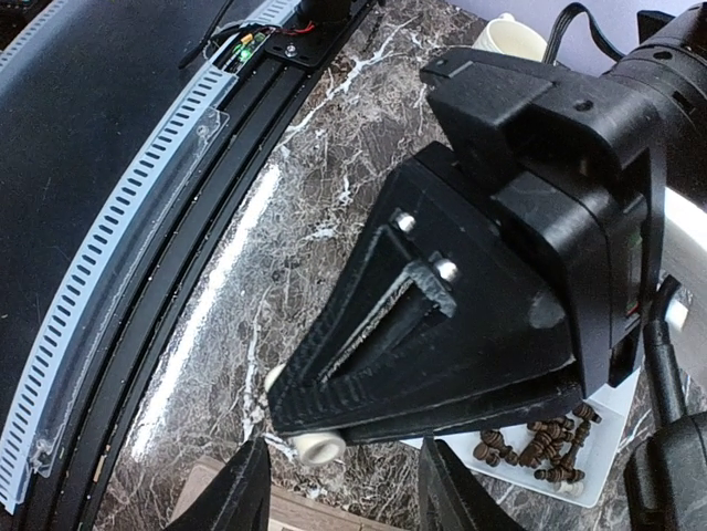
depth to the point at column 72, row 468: 9.9 inches
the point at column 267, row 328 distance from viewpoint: 12.4 inches
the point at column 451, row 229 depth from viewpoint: 3.1 inches
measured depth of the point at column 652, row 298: 2.5 inches
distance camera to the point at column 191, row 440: 11.0 inches
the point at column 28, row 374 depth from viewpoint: 10.4 inches
